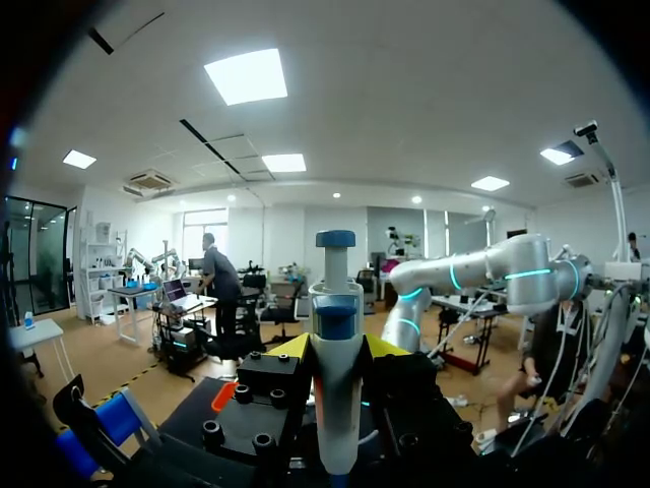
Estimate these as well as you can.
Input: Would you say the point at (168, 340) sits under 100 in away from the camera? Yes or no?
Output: Yes
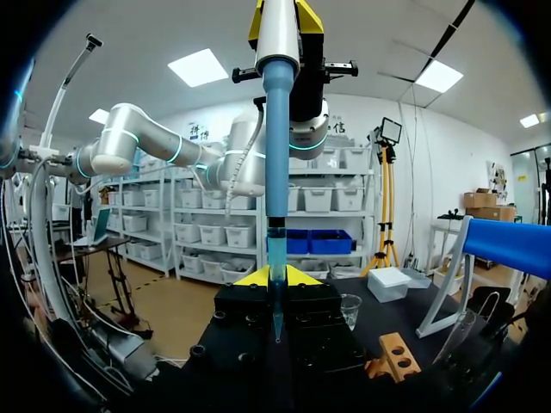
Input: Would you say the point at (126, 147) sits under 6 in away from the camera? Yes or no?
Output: No
